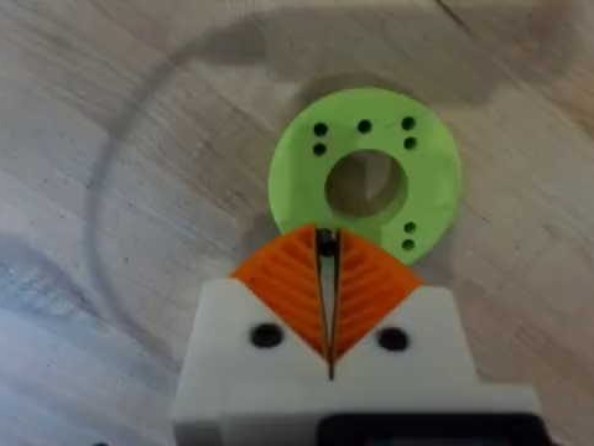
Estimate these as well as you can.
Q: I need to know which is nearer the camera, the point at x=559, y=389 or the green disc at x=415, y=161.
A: The green disc at x=415, y=161
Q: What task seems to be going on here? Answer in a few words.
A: Gripping a green ring
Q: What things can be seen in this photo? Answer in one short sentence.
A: A green ring with small holes lies on a wooden surface, with a white and orange gripper over its edge.
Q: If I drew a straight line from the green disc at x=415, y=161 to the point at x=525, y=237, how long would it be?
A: Roughly 3.2 in
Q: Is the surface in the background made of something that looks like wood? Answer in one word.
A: Yes
